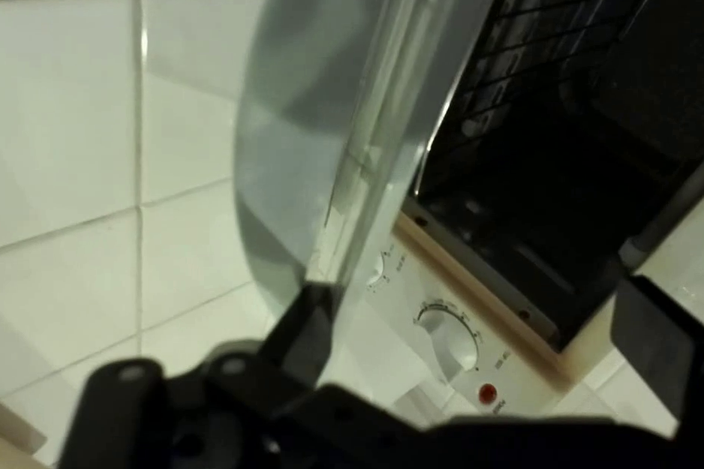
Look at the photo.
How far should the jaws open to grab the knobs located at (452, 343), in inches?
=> 0.9
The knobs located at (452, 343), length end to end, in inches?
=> 1.6
